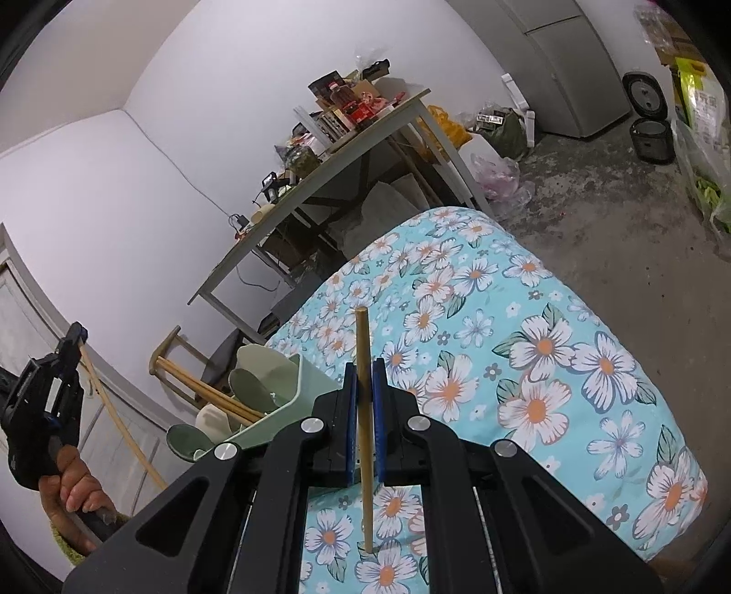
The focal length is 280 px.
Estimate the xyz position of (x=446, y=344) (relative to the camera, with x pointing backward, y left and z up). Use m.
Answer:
(-0.314, -0.097, -0.050)

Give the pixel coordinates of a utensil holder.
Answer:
(274, 402)

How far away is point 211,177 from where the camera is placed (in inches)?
80.33

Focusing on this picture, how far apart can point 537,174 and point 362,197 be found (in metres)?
1.113

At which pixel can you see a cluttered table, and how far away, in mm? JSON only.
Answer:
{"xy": [320, 183], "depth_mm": 806}

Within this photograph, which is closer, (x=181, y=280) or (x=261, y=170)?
(x=181, y=280)

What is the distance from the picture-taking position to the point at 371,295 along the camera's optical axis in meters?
0.510

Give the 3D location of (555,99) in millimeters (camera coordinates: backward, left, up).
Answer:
(-1064, -1186, 1239)

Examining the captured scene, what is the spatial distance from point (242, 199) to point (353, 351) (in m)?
2.233

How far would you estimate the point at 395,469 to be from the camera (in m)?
0.064

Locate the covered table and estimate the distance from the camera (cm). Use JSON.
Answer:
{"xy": [526, 320], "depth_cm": 25.3}

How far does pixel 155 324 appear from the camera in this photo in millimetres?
1320

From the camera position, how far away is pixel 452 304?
344 mm

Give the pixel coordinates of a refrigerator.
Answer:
(567, 69)

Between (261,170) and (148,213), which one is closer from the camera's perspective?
(148,213)

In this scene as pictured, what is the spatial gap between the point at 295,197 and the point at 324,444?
33.88 inches

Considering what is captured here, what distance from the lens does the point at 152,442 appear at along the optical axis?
3.808 feet

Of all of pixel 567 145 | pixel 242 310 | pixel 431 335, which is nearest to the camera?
pixel 431 335

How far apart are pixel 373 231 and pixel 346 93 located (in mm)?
693

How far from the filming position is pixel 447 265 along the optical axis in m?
0.404

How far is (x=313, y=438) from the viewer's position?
7.2 centimetres
